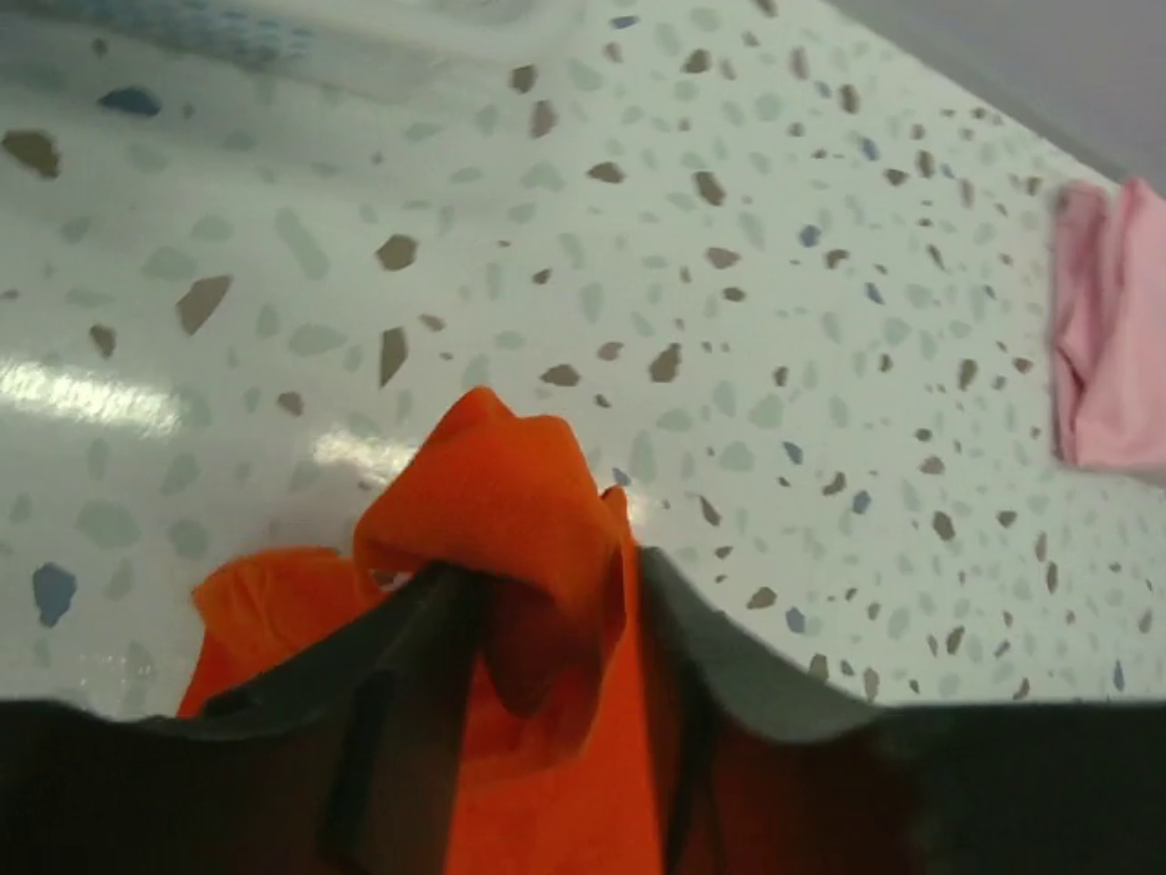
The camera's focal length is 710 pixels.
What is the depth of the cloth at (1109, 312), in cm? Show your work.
Actual size ≈ 18.4 cm
Endpoints: (1109, 199), (1109, 467)
Apparent size = 467 - 199 = 268 px
Depth = focal length × actual size / apparent size = 710 × 18.4 / 268 = 48.7 cm
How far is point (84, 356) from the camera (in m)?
0.255
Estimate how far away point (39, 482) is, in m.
0.246
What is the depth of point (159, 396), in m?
0.264
